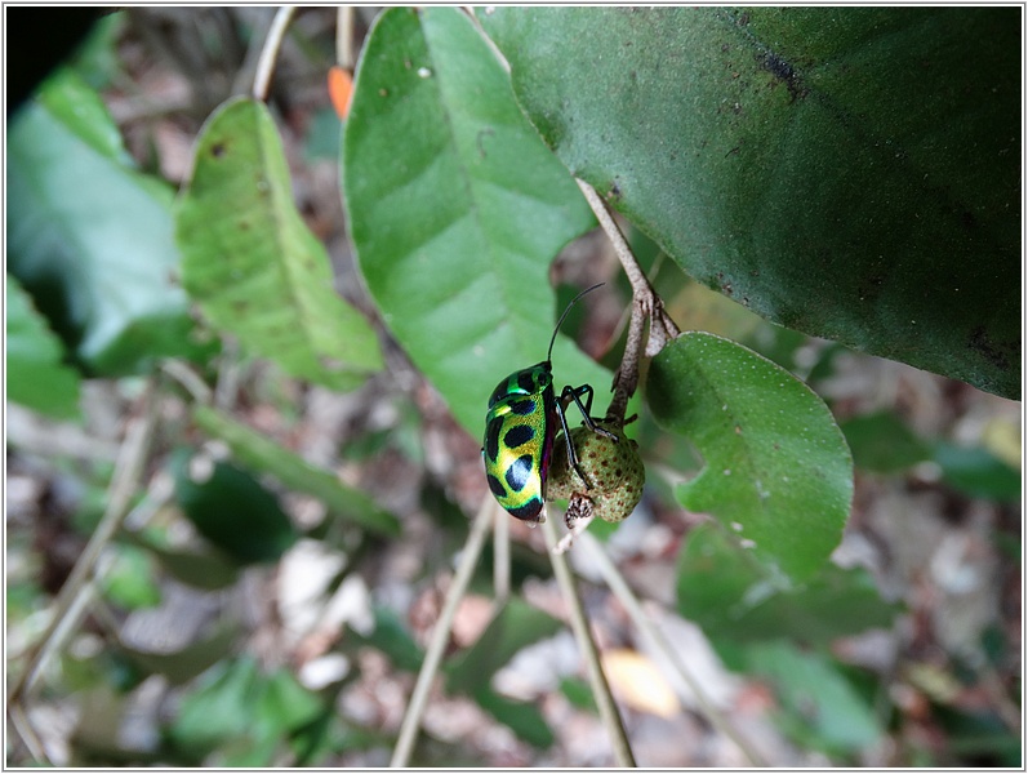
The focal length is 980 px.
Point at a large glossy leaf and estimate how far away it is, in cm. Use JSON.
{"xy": [805, 161], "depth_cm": 8.0}
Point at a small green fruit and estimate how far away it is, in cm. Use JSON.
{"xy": [600, 472], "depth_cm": 8.1}
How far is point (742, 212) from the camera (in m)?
0.081
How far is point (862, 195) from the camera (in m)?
0.079
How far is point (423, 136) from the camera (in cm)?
10.2
